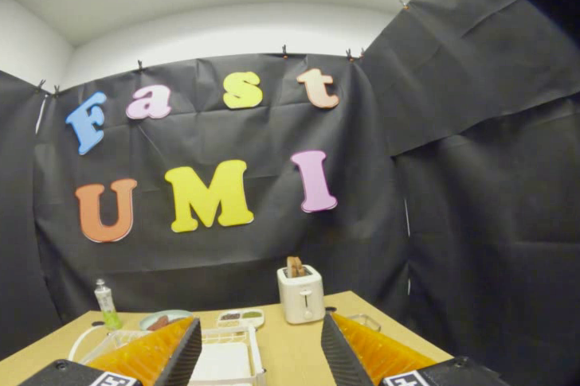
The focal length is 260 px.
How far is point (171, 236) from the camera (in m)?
1.04
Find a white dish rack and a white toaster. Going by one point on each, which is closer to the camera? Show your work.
White dish rack: pixel (229, 372), depth ≈ 44.6 cm
White toaster: pixel (300, 290), depth ≈ 72.5 cm
Comparison: 44.6 < 72.5
Closer: white dish rack
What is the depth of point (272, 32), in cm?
115.0
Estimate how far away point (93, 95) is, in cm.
99.2
